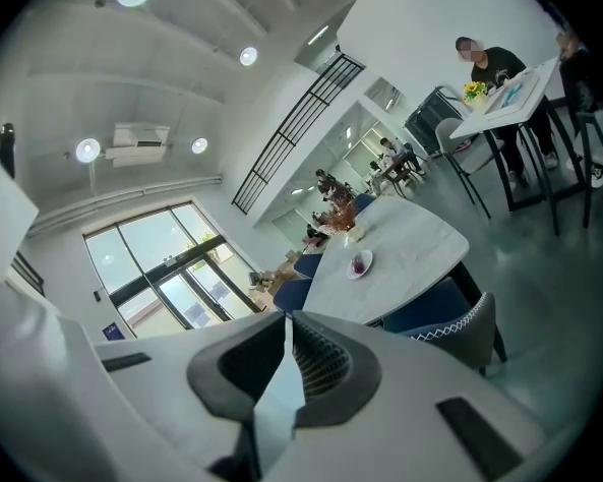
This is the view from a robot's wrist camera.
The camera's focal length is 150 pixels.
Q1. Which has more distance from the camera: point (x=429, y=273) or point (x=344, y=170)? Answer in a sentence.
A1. Point (x=344, y=170) is farther.

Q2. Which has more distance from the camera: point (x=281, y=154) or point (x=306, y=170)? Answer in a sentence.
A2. Point (x=306, y=170) is farther.

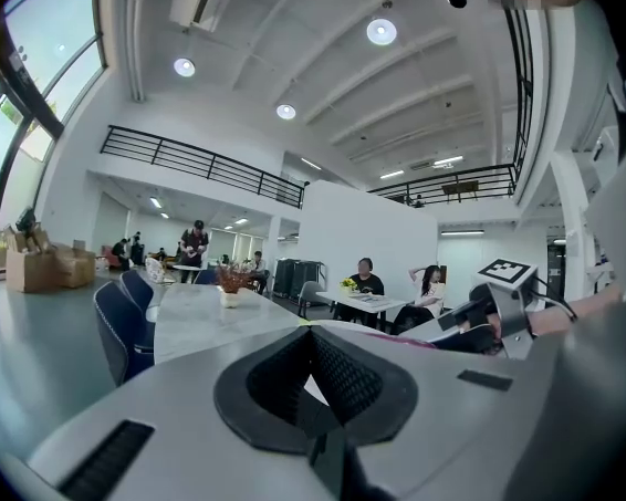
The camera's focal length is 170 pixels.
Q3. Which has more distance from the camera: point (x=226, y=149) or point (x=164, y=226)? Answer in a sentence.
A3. Point (x=164, y=226) is farther.

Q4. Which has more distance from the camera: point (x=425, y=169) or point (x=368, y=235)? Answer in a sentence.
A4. Point (x=425, y=169) is farther.

